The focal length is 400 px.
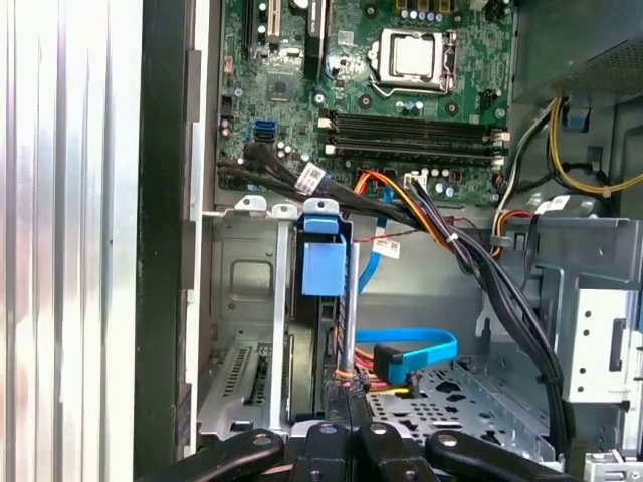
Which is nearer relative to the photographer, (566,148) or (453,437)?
(453,437)

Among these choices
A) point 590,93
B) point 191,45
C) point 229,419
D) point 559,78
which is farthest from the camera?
point 590,93

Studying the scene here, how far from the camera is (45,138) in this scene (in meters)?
0.33

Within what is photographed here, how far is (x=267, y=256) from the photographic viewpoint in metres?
0.35

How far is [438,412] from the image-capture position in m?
0.28

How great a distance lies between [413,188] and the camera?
0.31m

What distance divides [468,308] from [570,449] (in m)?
0.17

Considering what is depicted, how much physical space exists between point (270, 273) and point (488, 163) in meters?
0.21

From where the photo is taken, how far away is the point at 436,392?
1.019 feet

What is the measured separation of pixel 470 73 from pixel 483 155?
0.07 metres

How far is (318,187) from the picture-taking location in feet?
0.88

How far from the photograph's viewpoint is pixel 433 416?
27.1 cm

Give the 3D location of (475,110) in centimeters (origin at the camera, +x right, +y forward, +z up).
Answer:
(13.3, 33.9, 11.6)

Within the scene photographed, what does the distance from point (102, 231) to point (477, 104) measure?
1.116 ft

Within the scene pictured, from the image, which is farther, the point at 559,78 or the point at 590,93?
the point at 590,93

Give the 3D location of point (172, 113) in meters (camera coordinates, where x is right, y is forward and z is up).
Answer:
(-0.064, 0.171, 0.057)

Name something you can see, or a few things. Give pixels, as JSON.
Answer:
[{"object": "blue data cable", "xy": [412, 349]}]

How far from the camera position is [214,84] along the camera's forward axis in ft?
1.02
